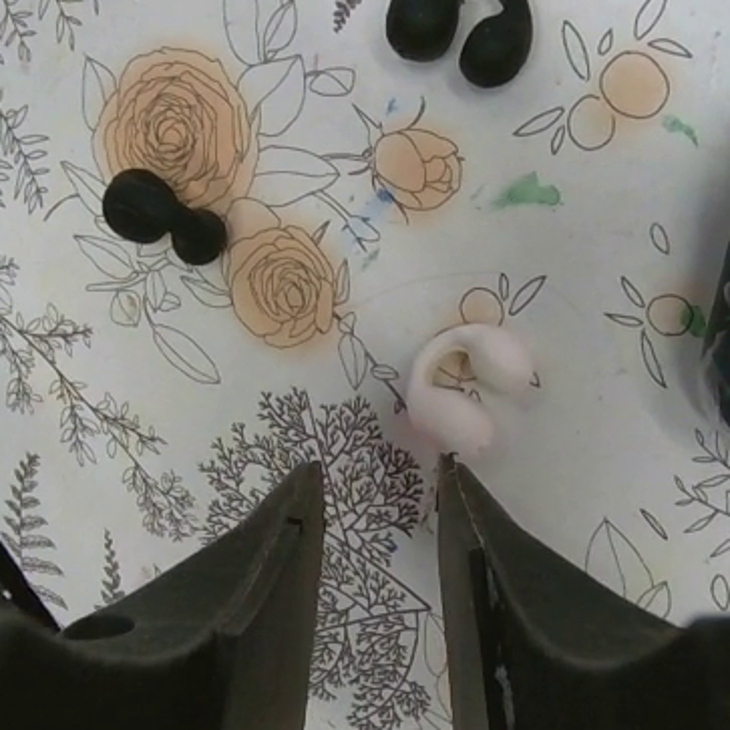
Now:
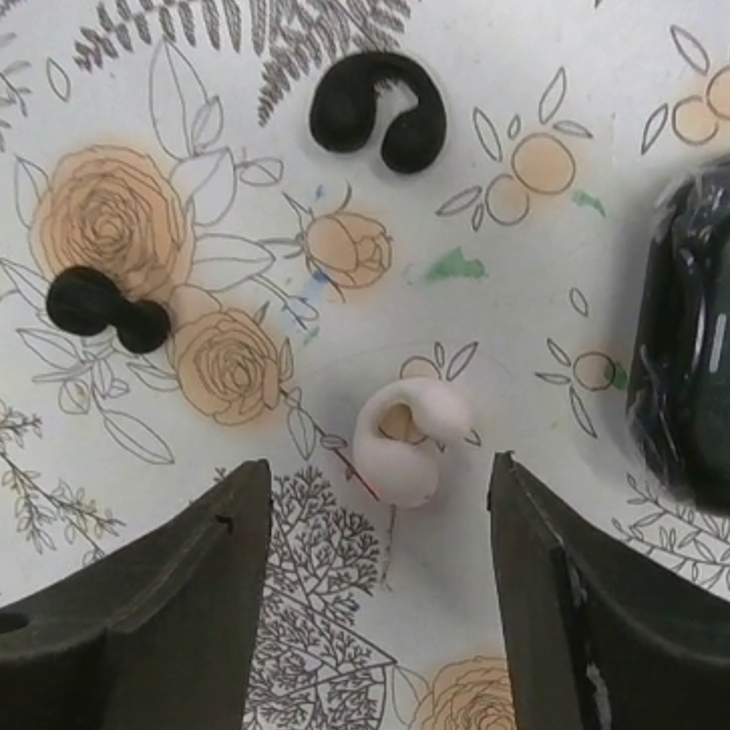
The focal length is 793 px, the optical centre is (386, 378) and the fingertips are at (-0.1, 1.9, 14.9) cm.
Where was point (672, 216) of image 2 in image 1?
out of view
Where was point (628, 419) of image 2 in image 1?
[703, 364]
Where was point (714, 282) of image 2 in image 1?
out of view
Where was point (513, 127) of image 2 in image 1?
[605, 43]
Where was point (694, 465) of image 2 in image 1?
out of view
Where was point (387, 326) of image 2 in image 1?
[451, 253]
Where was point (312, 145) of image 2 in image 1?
[388, 53]
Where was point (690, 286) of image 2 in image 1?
out of view
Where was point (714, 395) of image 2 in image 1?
out of view
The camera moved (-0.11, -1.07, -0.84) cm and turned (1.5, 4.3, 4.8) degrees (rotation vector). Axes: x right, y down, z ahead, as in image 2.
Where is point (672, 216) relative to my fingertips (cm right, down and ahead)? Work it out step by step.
Same point in image 1: out of view, so can't triangulate
Estimated depth ≈ 13.7 cm
Right of the camera = (x − centre x) × depth / focal length = (672 − 386) × 13.7 / 793 = 4.9 cm
Down from the camera = (y − centre y) × depth / focal length = (216 − 378) × 13.7 / 793 = -2.8 cm
Offset = (right, down, depth) − fingertips = (4.9, -2.8, 13.7) − (-0.1, 1.9, 14.9) = (5.0, -4.7, -1.2) cm
Would closing now pinch that exact spot? no
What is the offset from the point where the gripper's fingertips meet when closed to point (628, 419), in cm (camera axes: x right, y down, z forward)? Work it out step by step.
Same point in image 1: (703, 364)
Lens distortion: small
Corrected for the turn = (703, 364) rotated by (-1.5, -4.3, -4.8) degrees = (634, 362)
Parallax in y = 362 − 419 = -57 px
Pixels from centre = 362 − 378 = -16 px
Depth = (focal length × move down − pixels from centre × move ahead) / parallax = (793 × (-1.07) − (-16) × (-0.84)) / (-57) = (-848.51 − 13.44) / (-57) = -861.95 / (-57) = 15.1 cm
Right of the camera = (x − centre x) × depth / focal length = (628 − 386) × 15.1 / 793 = 4.6 cm
Down from the camera = (y − centre y) × depth / focal length = (419 − 378) × 15.1 / 793 = 0.8 cm
Offset = (right, down, depth) − fingertips = (4.6, 0.8, 15.1) − (-0.1, 1.9, 14.9) = (4.7, -1.1, 0.2) cm
Would closing now pinch that exact spot? maybe
